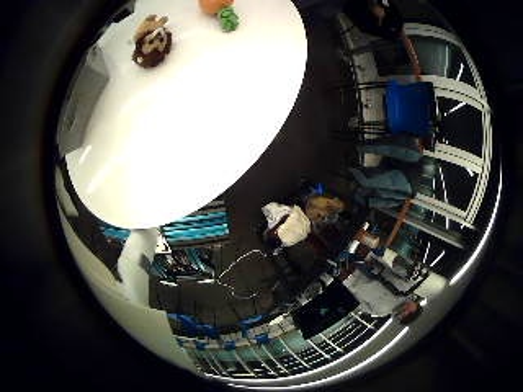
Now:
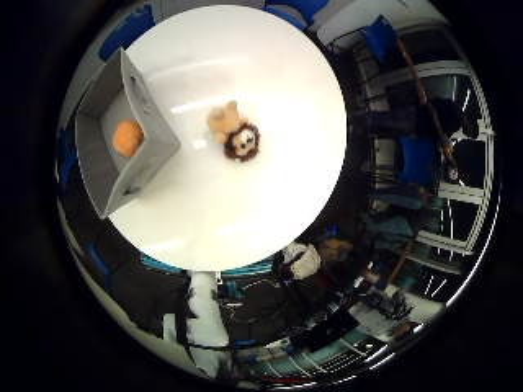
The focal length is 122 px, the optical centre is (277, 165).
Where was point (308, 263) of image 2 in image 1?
[295, 227]
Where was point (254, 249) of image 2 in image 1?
[177, 191]
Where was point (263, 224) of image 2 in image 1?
[181, 149]
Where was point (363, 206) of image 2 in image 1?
[353, 164]
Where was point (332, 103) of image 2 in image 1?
[280, 12]
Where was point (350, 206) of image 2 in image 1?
[339, 164]
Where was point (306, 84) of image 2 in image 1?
out of view
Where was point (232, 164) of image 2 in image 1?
[144, 76]
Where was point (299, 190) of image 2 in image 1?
[231, 96]
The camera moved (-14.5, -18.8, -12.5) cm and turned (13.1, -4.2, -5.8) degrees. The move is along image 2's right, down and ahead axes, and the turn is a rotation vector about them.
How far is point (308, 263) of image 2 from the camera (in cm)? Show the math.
In image 1: (295, 227)
Lens distortion: too large to triangulate
Depth by eye ~ 100.7 cm
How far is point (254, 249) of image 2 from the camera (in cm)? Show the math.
In image 1: (177, 191)
Lens distortion: too large to triangulate
Depth by eye ~ 35.3 cm
